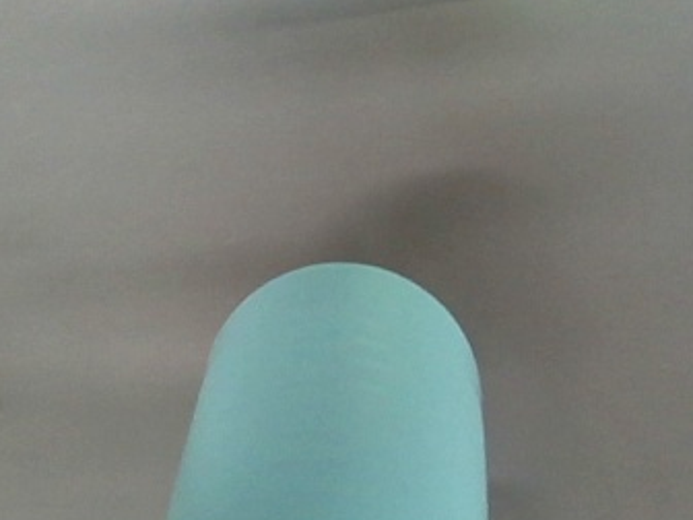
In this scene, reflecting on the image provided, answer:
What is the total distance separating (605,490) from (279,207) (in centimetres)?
19.8

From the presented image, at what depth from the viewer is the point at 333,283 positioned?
0.604ft

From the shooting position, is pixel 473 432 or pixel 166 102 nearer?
pixel 473 432

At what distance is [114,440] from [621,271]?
0.241 meters

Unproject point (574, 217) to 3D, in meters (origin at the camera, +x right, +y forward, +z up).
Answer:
(0.090, 0.314, 0.017)

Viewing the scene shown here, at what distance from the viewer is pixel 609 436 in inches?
13.74

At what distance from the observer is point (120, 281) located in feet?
1.124

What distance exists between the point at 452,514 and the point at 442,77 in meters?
0.199

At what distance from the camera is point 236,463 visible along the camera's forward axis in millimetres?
141

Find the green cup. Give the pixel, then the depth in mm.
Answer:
(333, 498), 128 mm

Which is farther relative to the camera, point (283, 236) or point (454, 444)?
point (283, 236)

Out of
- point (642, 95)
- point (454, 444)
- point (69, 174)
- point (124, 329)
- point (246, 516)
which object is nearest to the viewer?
point (246, 516)

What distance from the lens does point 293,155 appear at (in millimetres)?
315

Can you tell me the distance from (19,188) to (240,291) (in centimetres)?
9.7

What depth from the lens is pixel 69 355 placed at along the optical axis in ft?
1.177

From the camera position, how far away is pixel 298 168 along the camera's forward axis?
1.040 ft

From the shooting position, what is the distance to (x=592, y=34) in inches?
11.36

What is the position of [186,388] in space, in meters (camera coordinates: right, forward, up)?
(-0.071, 0.359, -0.058)
